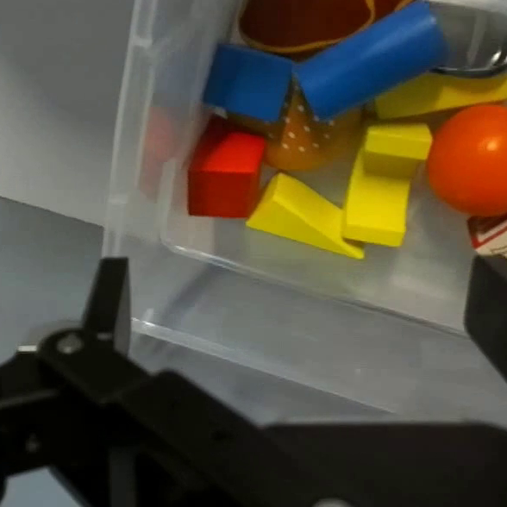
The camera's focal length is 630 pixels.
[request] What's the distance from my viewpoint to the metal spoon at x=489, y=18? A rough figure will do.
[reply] It's about 27 cm away.
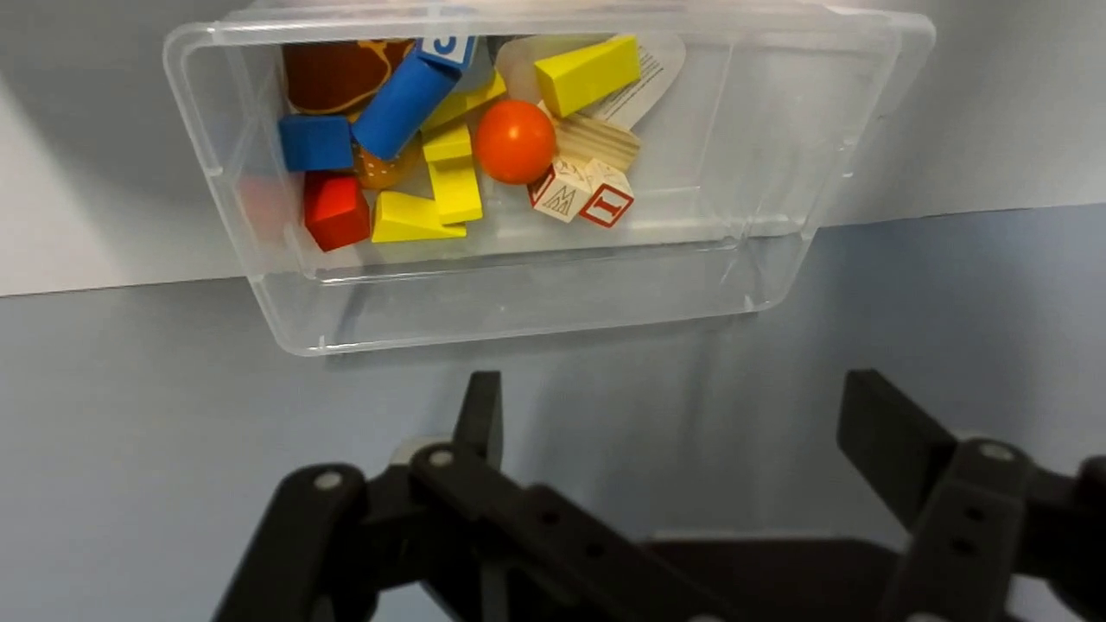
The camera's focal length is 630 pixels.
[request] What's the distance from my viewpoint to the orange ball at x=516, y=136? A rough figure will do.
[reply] It's about 38 cm away.
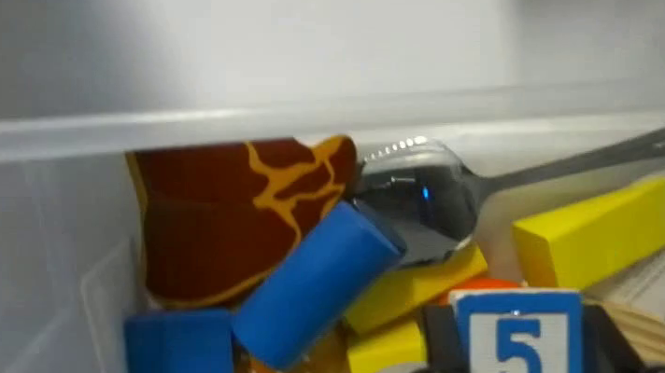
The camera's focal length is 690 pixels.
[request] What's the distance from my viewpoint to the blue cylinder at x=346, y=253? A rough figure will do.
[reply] It's about 23 cm away.
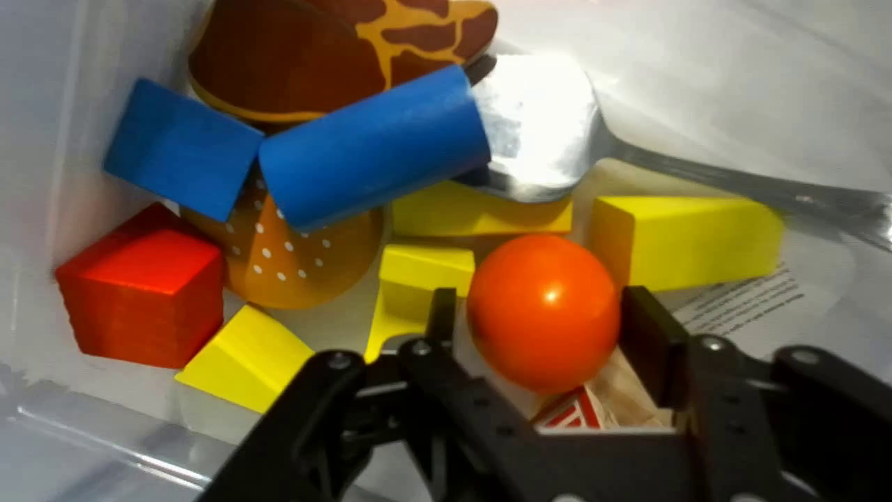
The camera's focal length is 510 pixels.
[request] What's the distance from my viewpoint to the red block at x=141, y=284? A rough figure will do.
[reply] It's about 14 cm away.
